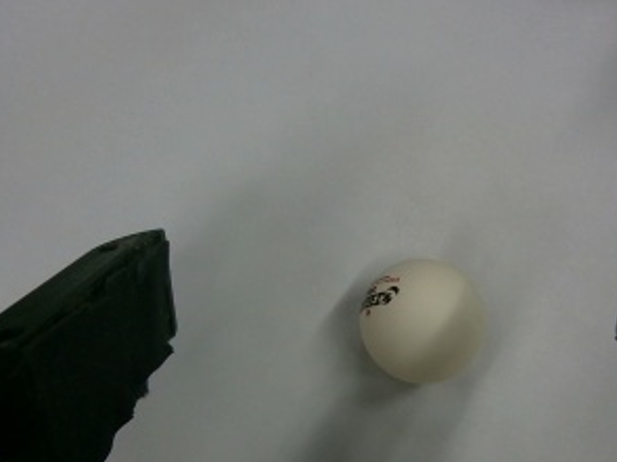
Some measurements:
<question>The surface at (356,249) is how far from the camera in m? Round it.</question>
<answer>Roughly 0.18 meters from the viewpoint.</answer>
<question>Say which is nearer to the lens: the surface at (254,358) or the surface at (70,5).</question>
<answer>The surface at (254,358), it seems.</answer>
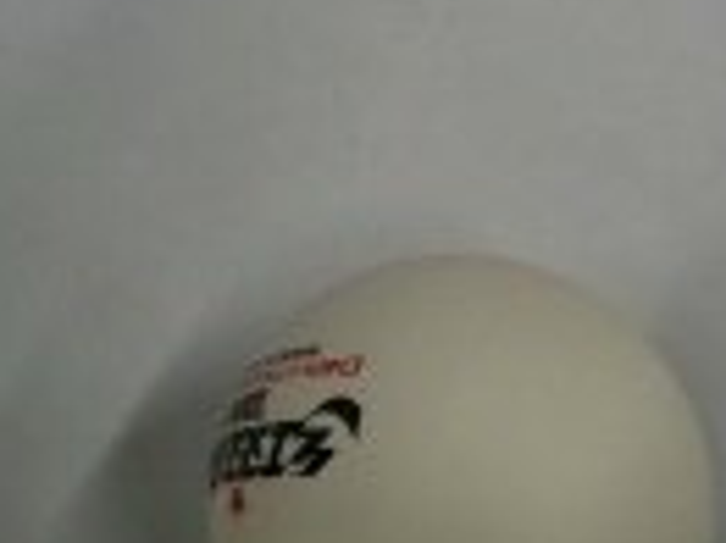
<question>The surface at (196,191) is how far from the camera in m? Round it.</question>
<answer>Roughly 0.13 meters from the viewpoint.</answer>
